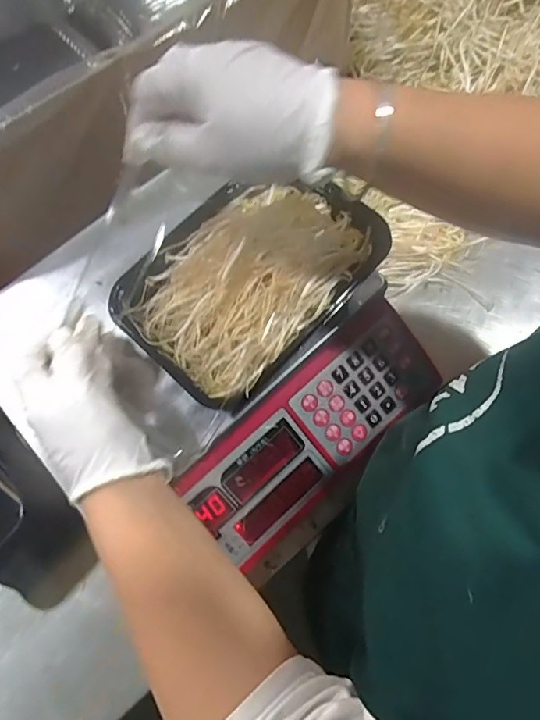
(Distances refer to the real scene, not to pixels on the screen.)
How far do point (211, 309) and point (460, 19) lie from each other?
480mm

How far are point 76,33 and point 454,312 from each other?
428mm

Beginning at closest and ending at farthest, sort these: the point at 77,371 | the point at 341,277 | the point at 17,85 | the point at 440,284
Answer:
1. the point at 77,371
2. the point at 341,277
3. the point at 17,85
4. the point at 440,284

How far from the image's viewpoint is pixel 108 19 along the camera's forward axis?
1.300ft

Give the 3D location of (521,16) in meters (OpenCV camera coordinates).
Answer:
(0.284, -0.387, 0.534)

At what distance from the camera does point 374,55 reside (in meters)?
0.538

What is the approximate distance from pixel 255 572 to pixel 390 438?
0.563ft

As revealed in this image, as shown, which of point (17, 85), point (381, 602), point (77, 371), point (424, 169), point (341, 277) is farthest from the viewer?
point (17, 85)

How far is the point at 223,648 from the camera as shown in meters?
0.259

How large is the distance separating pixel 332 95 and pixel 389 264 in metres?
0.302

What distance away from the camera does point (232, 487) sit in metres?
0.381

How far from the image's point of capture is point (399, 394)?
0.419 m

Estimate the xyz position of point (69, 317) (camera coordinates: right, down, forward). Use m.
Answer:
(-0.130, -0.027, 0.305)

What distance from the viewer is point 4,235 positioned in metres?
0.372

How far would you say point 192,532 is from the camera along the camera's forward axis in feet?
0.951

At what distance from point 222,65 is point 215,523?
314 mm

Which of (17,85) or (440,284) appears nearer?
(17,85)

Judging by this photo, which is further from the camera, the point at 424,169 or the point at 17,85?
the point at 17,85

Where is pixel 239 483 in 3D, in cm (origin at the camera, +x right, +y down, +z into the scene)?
(-2.5, 10.0, 38.2)

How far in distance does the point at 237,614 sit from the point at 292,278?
204 mm

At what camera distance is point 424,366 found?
1.392 feet

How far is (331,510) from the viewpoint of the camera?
43.0cm

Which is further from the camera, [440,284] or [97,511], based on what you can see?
[440,284]
